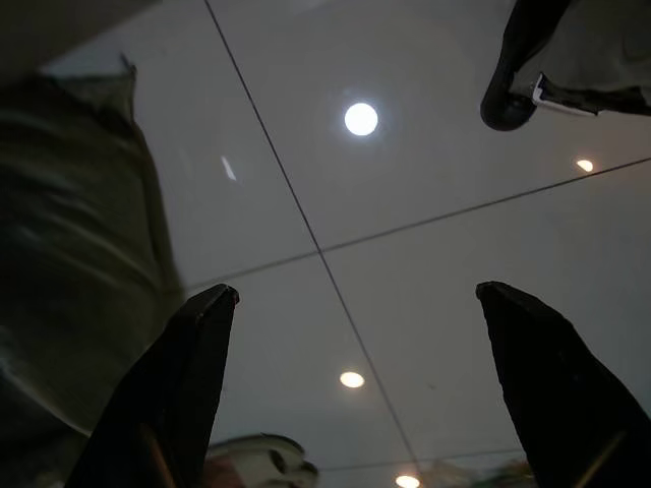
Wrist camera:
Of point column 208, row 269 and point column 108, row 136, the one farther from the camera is point column 208, row 269.
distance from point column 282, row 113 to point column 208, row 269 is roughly 32.6 cm
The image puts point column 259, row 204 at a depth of 68.0 cm.
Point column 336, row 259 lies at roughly 71.1 cm from the camera.
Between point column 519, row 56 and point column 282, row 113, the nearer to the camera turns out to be point column 519, row 56.
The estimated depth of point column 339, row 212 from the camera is 66.7 cm.
